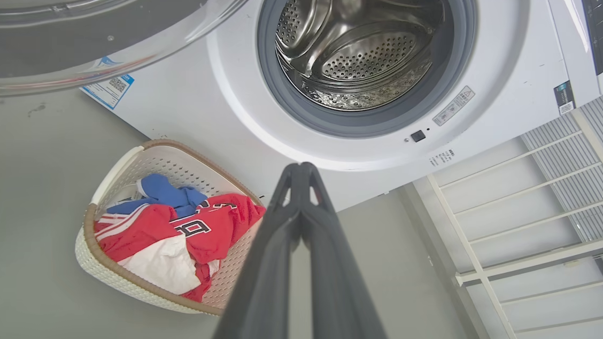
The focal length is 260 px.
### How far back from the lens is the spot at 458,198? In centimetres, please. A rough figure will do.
182 centimetres.

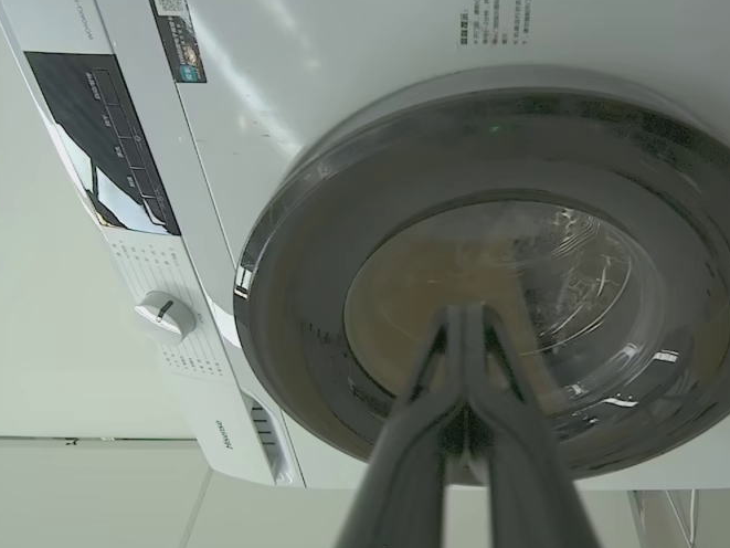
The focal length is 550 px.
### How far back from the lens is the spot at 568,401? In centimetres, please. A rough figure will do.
59 centimetres.

